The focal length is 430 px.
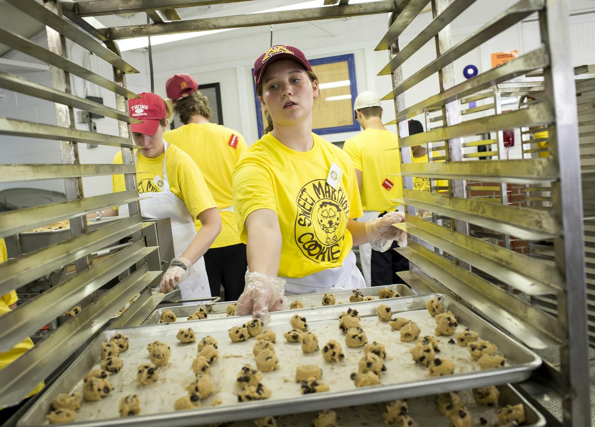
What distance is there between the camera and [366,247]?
3.69m

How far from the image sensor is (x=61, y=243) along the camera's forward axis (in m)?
0.99

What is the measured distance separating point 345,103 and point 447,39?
16.6ft

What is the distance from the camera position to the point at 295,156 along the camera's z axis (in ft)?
5.66

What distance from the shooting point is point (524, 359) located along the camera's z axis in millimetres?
824

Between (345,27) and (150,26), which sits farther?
(345,27)

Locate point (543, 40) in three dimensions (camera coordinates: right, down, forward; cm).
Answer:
(40, -28, 68)

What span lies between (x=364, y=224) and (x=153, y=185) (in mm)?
1211

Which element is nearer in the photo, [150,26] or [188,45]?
[150,26]

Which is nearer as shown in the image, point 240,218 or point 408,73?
point 240,218

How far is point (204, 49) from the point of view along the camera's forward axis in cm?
647

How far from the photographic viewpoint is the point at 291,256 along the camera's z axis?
1703 mm

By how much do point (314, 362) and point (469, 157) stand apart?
3.95m

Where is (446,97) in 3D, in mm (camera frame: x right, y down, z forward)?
(366, -284, 1048)

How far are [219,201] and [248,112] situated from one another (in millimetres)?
3710

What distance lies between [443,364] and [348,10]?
3.72 feet

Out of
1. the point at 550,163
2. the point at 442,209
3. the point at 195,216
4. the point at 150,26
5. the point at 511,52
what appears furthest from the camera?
the point at 511,52

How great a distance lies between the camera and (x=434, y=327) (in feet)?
3.67

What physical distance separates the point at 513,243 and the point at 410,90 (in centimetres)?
247

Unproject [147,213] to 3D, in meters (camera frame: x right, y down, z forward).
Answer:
(-0.81, 0.00, 2.31)

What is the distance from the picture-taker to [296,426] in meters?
0.84

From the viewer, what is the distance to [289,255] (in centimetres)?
170

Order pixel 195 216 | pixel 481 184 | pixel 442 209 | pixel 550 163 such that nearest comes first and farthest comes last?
pixel 550 163 → pixel 442 209 → pixel 195 216 → pixel 481 184
